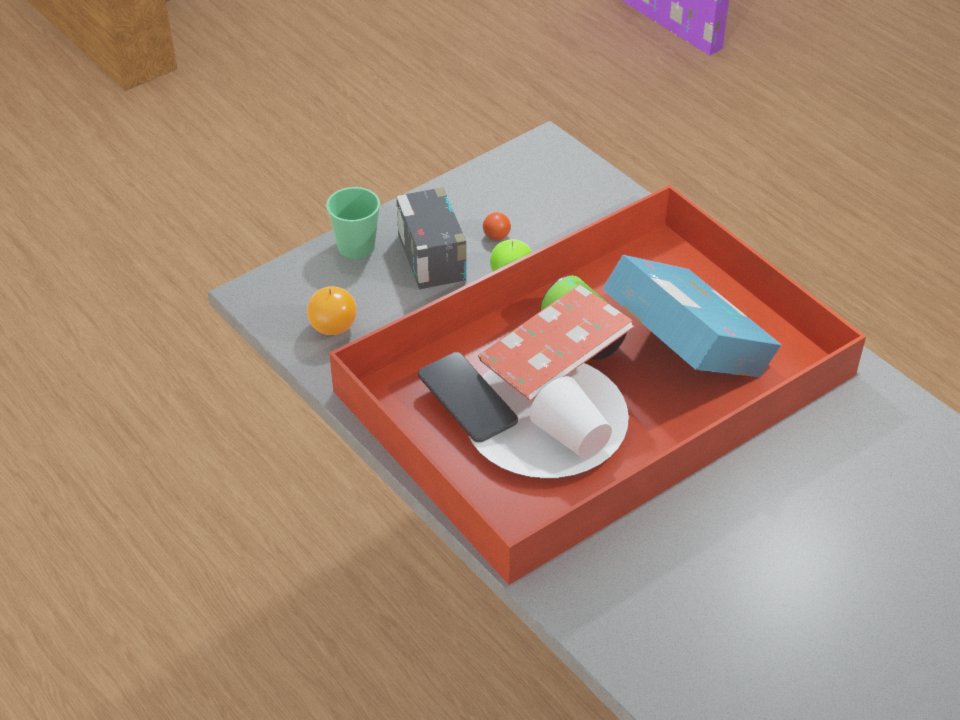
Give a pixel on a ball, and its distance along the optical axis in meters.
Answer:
(496, 226), 2.239 meters

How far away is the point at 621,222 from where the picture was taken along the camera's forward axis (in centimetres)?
221.8

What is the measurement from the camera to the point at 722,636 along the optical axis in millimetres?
1773

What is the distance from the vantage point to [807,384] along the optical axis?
1.997 metres

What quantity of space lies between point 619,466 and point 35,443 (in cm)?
138.5

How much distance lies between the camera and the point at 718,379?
206.2cm

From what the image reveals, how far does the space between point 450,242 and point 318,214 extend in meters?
1.252

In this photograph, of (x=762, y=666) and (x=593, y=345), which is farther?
(x=593, y=345)

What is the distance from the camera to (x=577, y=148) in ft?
7.964

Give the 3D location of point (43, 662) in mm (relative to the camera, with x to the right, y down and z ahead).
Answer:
(-737, 510, 2532)

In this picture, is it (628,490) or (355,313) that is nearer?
(628,490)

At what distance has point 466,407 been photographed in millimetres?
1990

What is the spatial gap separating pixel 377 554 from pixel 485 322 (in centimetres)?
70.7

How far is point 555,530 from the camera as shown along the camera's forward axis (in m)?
1.815

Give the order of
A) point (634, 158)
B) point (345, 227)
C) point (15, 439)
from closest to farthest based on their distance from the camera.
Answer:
1. point (345, 227)
2. point (15, 439)
3. point (634, 158)

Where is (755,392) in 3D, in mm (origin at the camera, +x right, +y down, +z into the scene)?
(376, 44, 2045)

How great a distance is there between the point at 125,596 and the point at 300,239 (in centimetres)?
97.5

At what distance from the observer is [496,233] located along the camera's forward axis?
2.242 m
